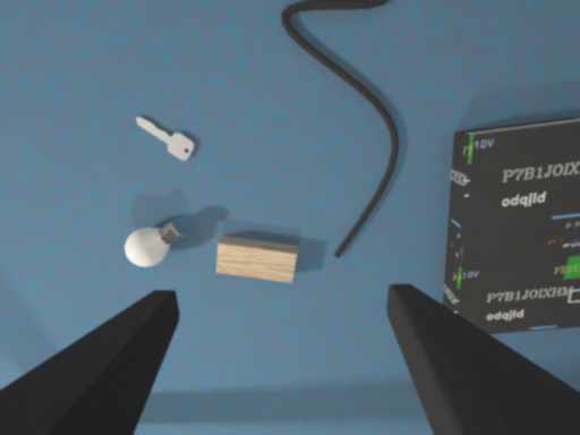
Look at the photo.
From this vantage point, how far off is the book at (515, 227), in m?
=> I'd say 0.256 m.
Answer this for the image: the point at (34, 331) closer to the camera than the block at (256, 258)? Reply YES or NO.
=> NO
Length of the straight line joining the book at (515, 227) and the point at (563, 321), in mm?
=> My estimate is 122 mm.
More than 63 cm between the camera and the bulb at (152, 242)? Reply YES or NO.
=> NO
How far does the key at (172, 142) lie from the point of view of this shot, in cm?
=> The camera is 25.6 cm from the key at (172, 142).
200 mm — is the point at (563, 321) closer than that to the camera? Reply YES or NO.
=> NO
